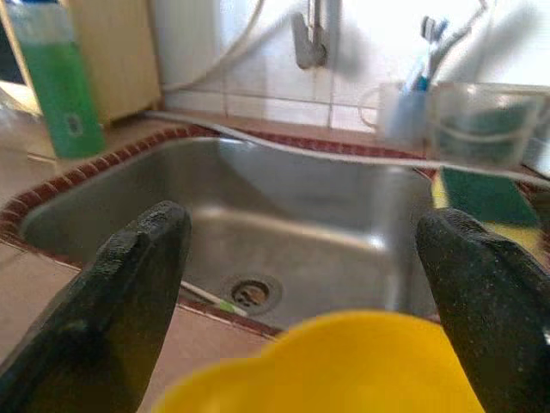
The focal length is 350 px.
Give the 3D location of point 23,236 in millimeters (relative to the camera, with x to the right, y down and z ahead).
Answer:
(-231, 32, 320)

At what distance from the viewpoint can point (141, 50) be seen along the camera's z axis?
55.1 centimetres

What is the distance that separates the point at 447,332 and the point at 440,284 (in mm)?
12

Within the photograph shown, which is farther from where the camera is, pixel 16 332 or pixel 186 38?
pixel 186 38

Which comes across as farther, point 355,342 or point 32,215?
point 32,215

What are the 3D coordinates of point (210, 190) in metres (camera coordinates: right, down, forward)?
(-0.106, -0.019, 0.578)

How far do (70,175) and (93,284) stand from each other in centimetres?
40.3

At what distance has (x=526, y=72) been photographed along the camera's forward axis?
0.43 meters

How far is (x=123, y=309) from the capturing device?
0.06 m

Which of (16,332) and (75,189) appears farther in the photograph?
(75,189)

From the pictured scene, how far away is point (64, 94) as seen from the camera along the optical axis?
0.41 m

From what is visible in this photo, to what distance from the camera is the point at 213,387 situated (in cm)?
11.7

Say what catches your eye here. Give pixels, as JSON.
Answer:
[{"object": "yellow bowl", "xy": [343, 370]}]

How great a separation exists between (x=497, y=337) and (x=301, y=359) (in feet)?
0.25

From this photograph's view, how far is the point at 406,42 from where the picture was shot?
0.46 meters

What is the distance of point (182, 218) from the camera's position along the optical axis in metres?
0.09

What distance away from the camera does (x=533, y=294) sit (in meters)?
0.06
